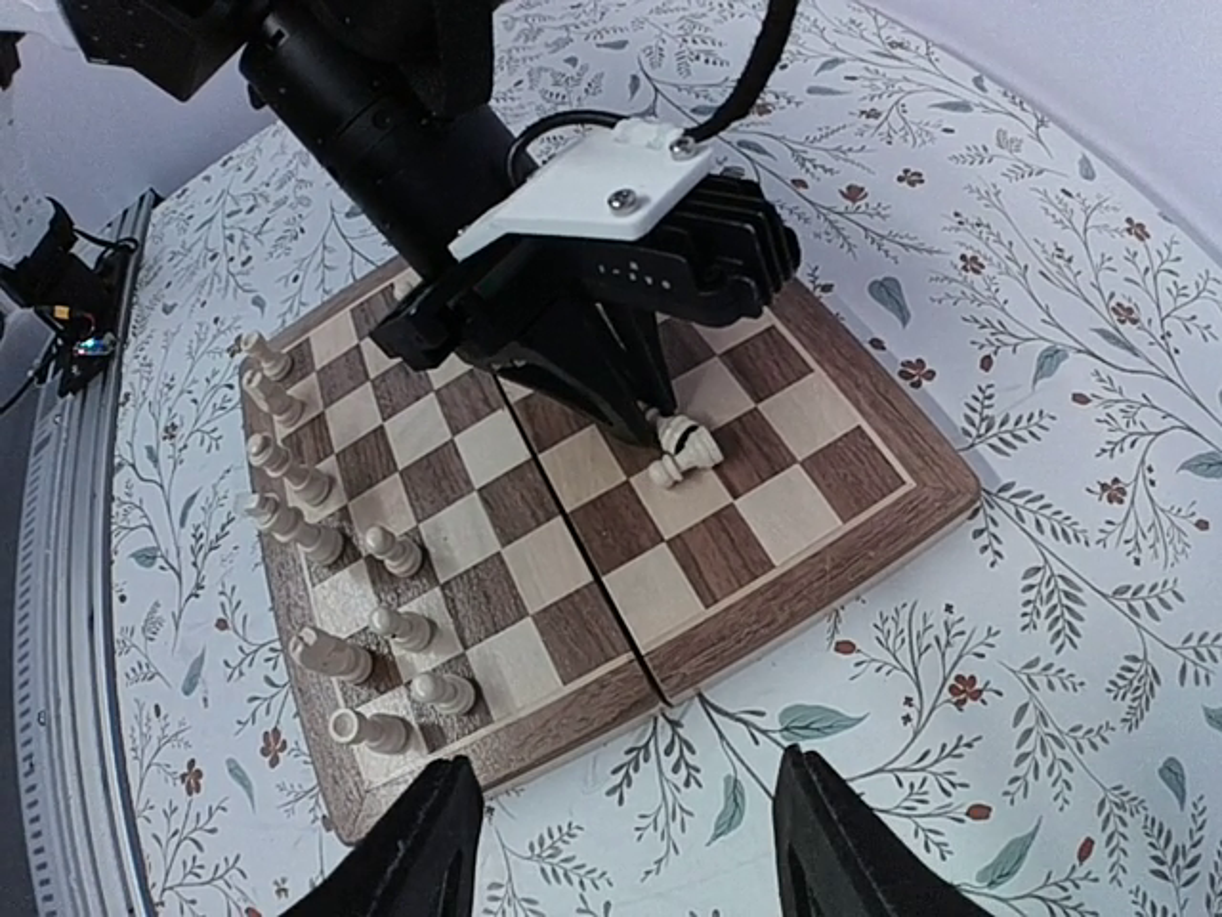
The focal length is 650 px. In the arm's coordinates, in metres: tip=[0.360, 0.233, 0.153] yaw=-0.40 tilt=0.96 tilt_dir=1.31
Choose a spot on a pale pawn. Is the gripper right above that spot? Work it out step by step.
Pale pawn: pixel (260, 344)
Going straight down, the gripper lands at: (703, 781)
Gap right in the picture: about -0.214 m
Gap up in the picture: about 0.208 m
Picture right, in the arm's axes = (cos(yaw), sin(yaw)) = (cos(-0.40), sin(-0.40)) = (0.921, -0.389)
Picture up, in the arm's axes = (-sin(yaw), cos(yaw)) = (0.389, 0.921)
Move = gap right * picture right + gap up * picture up = -0.214 * (0.921, -0.389) + 0.208 * (0.389, 0.921) = (-0.116, 0.275) m
Target = tip + move = (0.360, 0.233) + (-0.116, 0.275) = (0.244, 0.508) m
Distance to move = sqrt((-0.116)^2 + 0.275^2) = 0.298 m
Lined up (within 0.02 m)? 0.298 >= 0.02, so no
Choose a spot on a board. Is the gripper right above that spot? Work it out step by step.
Board: pixel (587, 591)
Going straight down, the gripper lands at: (703, 781)
Gap right in the picture: about -0.037 m
Gap up in the picture: about 0.071 m
Picture right, in the arm's axes = (cos(yaw), sin(yaw)) = (cos(-0.40), sin(-0.40)) = (0.921, -0.389)
Picture up, in the arm's axes = (-sin(yaw), cos(yaw)) = (0.389, 0.921)
Move = gap right * picture right + gap up * picture up = -0.037 * (0.921, -0.389) + 0.071 * (0.389, 0.921) = (-0.006, 0.080) m
Target = tip + move = (0.360, 0.233) + (-0.006, 0.080) = (0.354, 0.313) m
Distance to move = sqrt((-0.006)^2 + 0.080^2) = 0.080 m
Lined up (within 0.02 m)? 0.080 >= 0.02, so no
